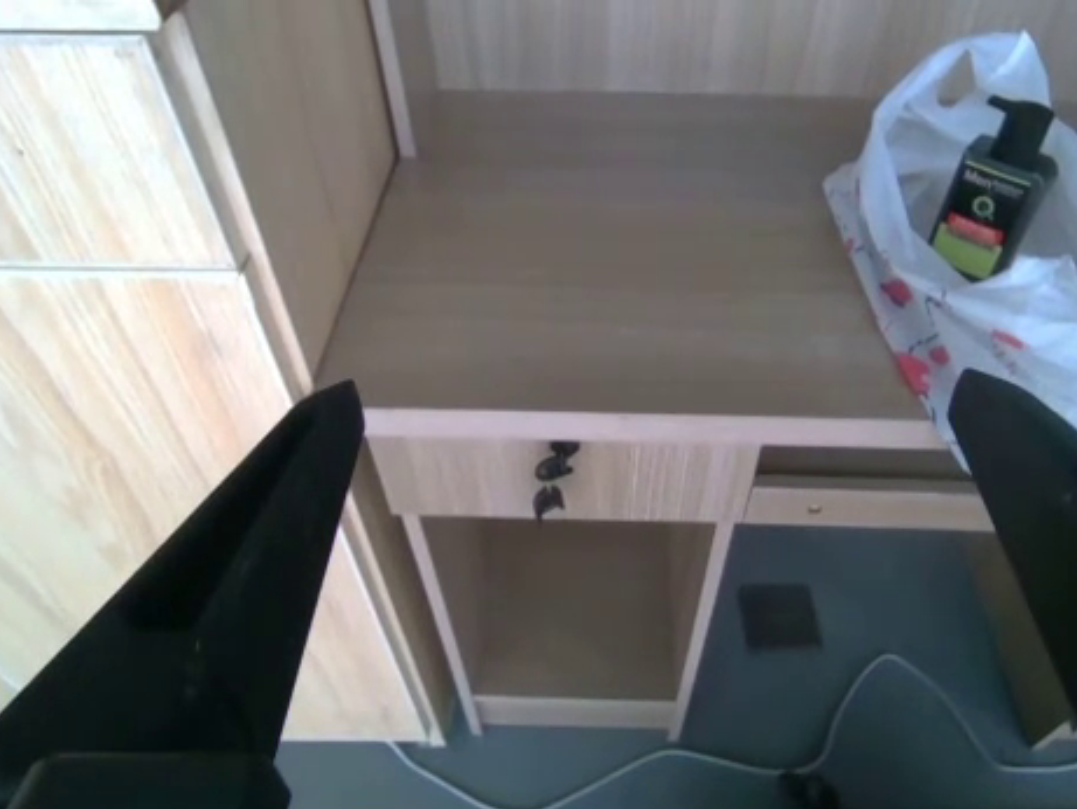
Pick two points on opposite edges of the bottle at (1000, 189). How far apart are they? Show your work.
Real size: about 5.6 cm
Edges: (959, 170), (1035, 205)
Size in pixels = sqrt((1035 - 959)^2 + (205 - 170)^2) = 84 px
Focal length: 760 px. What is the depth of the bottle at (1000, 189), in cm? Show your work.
Distance from the camera = focal length * real size / size in pixels = 760 * 5.6 / 84 = 50.7 cm
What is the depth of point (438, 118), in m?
0.71
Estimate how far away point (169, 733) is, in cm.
7.2
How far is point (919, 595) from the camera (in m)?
1.08
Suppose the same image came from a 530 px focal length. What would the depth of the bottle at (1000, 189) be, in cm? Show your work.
Distance from the camera = focal length * real size / size in pixels = 530 * 5.6 / 84 = 35.3 cm
